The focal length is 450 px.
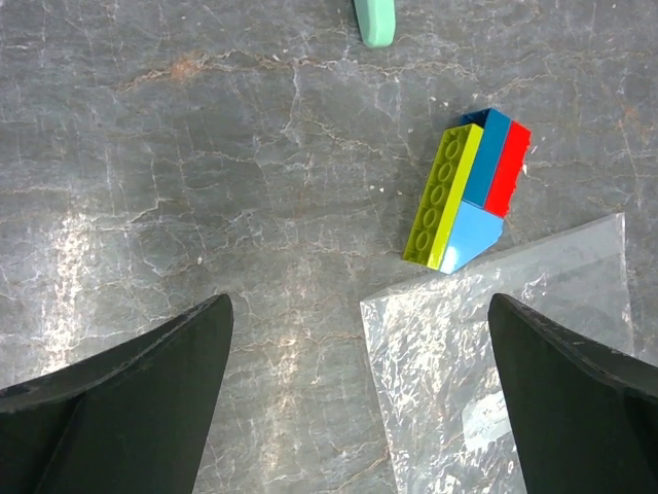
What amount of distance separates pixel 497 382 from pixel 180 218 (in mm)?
264

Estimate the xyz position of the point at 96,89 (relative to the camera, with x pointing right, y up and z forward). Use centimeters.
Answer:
(-11.7, 8.0, 23.3)

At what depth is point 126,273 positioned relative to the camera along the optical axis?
246mm

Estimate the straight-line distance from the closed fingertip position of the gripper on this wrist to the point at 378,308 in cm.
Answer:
15.5

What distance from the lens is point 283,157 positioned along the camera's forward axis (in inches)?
10.58

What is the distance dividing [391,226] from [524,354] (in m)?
0.188

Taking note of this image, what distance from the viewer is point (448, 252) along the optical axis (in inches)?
10.98

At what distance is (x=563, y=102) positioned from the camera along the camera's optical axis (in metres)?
0.340

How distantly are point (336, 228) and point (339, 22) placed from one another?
12.7 cm

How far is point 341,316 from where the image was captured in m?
0.291

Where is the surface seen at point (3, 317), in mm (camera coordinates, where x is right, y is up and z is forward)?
(-159, -35, 230)

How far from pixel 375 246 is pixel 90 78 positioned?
18.3 cm

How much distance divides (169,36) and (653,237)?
1.417 ft

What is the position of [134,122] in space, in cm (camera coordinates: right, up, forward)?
(-10.1, 6.5, 24.0)

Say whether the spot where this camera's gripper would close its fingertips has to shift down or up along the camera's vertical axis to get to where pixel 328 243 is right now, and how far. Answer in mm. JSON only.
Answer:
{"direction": "up", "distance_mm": 21}

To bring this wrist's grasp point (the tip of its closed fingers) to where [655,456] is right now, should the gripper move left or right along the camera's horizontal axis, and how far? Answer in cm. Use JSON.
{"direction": "right", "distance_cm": 3.7}

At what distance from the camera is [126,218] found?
0.244 meters

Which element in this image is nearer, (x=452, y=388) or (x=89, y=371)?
(x=89, y=371)

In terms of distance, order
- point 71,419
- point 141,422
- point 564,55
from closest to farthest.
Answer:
point 71,419 < point 141,422 < point 564,55

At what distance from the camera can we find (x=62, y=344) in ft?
0.785

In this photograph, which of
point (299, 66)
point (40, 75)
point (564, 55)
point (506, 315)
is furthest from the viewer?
point (564, 55)

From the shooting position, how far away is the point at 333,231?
0.931 feet

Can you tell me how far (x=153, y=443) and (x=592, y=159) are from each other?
38.5cm

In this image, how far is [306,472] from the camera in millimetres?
294

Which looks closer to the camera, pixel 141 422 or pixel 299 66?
pixel 141 422

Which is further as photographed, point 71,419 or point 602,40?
point 602,40

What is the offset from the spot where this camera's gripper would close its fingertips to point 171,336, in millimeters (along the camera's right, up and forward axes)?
(-48, -2, -41)
